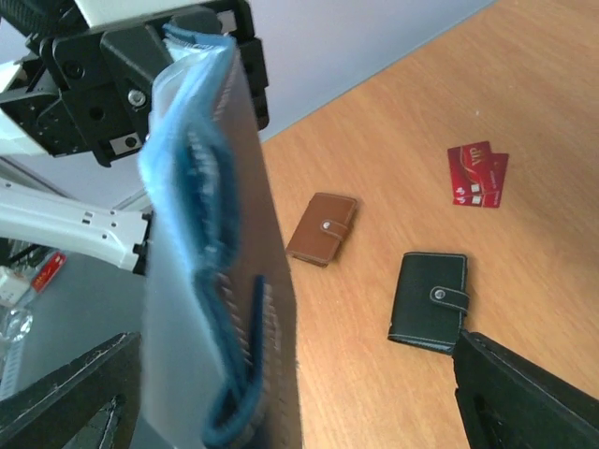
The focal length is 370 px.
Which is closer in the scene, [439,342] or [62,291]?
[439,342]

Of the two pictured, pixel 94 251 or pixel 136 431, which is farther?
pixel 136 431

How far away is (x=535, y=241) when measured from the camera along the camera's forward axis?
0.41m

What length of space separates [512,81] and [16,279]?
3.273 feet

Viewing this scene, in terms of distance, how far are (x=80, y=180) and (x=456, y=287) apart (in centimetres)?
71.0

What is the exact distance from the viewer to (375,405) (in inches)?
15.41

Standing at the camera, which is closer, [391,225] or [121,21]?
[121,21]

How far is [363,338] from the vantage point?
17.09 inches

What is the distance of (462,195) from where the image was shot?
47.1 cm

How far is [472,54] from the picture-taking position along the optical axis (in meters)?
0.59

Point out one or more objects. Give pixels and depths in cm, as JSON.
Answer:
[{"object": "red credit card", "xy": [477, 174], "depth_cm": 47.7}]

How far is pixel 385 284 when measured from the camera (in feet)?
1.50

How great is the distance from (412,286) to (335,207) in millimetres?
164

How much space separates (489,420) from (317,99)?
732 mm

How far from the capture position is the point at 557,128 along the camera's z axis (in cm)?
46.2

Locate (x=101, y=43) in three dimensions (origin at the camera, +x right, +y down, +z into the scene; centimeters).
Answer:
(-8.2, -7.5, 15.2)

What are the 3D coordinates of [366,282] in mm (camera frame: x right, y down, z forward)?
(89, 77, 469)

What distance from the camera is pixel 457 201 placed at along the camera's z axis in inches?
18.52
